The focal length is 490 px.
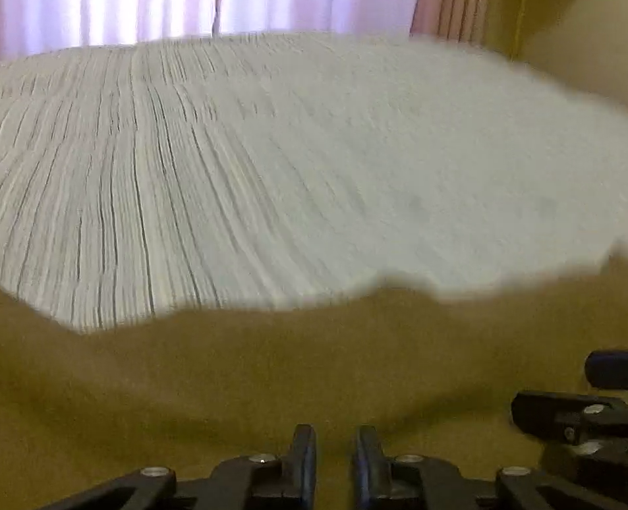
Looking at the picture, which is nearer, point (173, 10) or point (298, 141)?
point (298, 141)

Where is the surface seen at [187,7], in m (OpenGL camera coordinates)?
(-0.470, 0.925, -1.618)

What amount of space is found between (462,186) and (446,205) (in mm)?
63

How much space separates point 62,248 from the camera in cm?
31.5

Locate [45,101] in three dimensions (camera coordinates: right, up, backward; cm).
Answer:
(-42.5, 25.4, -67.2)

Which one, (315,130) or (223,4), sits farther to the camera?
(223,4)

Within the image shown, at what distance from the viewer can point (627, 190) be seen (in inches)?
21.19

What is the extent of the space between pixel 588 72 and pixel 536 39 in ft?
1.149

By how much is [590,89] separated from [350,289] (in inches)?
85.03

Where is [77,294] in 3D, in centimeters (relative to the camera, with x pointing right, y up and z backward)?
(-14.3, -2.0, -27.2)

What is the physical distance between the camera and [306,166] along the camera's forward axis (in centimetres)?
46.5

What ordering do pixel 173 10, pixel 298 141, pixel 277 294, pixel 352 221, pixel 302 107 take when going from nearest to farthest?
pixel 277 294 < pixel 352 221 < pixel 298 141 < pixel 302 107 < pixel 173 10

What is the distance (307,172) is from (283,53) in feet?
2.436

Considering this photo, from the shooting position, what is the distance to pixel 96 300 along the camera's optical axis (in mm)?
269

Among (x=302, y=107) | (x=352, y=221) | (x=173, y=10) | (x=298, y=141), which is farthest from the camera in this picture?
(x=173, y=10)

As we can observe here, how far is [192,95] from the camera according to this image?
2.288 feet

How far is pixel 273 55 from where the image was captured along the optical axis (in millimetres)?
1030

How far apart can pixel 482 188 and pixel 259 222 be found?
233 millimetres

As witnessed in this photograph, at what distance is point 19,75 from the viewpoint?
88.6 cm

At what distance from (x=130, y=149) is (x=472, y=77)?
2.737 ft

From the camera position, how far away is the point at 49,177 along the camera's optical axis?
42.3 centimetres

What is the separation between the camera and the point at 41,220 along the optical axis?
34.9cm
